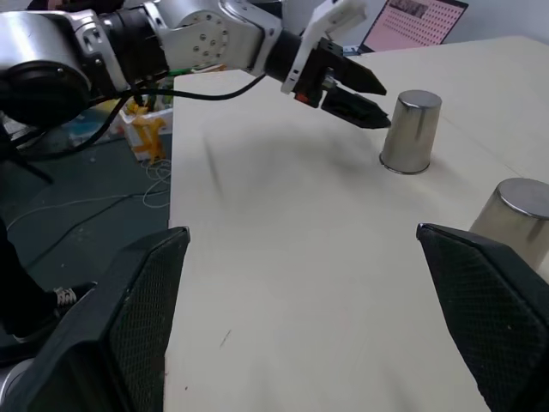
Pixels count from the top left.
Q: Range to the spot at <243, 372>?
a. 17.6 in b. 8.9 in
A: b. 8.9 in
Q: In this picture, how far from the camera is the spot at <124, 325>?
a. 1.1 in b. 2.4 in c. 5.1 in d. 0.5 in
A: b. 2.4 in
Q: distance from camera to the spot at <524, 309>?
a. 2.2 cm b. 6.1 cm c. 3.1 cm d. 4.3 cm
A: b. 6.1 cm
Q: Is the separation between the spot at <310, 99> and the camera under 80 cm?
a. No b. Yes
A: b. Yes
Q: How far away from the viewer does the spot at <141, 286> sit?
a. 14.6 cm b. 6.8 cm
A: b. 6.8 cm
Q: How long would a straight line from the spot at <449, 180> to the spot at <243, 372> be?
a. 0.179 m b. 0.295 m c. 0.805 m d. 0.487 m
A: b. 0.295 m
